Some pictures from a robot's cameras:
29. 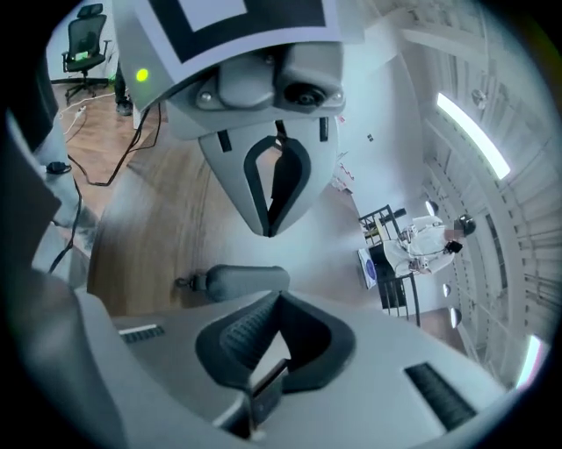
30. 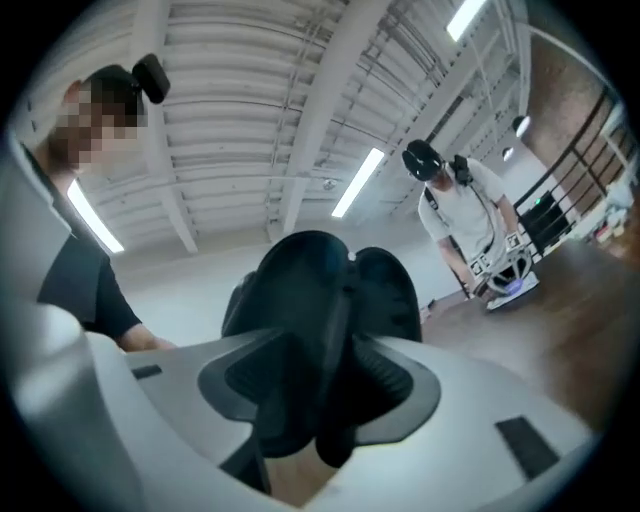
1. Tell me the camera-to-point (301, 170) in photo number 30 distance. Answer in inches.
67.9 inches
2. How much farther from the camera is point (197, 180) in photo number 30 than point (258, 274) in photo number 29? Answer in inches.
50.4 inches
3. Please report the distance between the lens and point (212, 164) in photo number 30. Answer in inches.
57.1 inches
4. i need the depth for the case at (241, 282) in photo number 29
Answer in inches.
7.8 inches
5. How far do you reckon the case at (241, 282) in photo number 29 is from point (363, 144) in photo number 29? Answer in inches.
132.0 inches
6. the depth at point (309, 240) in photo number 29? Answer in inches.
18.5 inches
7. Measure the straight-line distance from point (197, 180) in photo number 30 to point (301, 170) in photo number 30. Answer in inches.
53.3 inches
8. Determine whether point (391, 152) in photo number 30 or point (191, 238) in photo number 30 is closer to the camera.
Point (191, 238) in photo number 30
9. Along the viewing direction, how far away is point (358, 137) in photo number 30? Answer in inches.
76.6 inches
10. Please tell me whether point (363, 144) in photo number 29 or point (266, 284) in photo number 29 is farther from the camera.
Point (363, 144) in photo number 29
